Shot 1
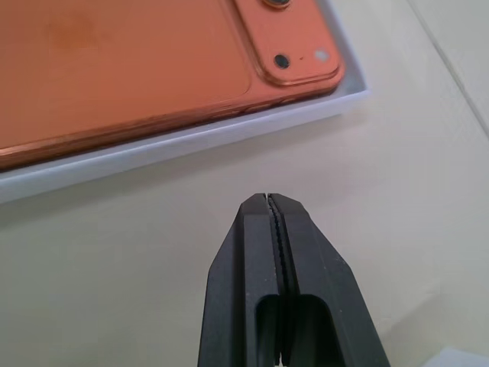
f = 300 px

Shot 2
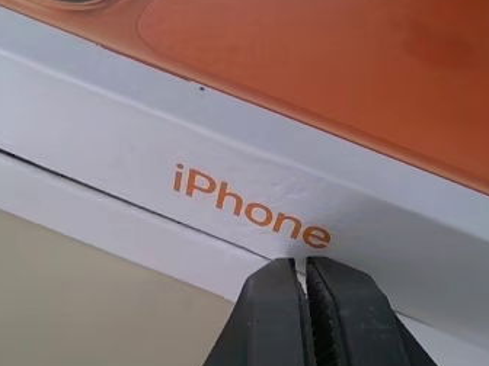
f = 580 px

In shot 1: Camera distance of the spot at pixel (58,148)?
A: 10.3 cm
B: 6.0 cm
A
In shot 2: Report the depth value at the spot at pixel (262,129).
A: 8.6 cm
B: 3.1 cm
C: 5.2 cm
A
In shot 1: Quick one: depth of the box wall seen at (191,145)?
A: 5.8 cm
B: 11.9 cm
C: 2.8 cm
B
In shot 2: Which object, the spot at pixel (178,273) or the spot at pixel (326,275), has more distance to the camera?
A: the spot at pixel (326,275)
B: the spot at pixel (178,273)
B
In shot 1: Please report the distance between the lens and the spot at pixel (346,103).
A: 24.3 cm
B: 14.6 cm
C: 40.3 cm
B
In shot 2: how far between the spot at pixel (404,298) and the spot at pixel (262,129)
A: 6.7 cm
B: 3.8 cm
B
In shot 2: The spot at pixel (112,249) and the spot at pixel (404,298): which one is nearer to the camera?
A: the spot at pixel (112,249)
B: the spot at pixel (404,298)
B
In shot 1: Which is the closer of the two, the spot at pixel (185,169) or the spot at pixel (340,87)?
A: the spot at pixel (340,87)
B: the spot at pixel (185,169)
B
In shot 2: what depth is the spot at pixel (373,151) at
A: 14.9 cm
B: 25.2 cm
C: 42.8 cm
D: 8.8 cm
D
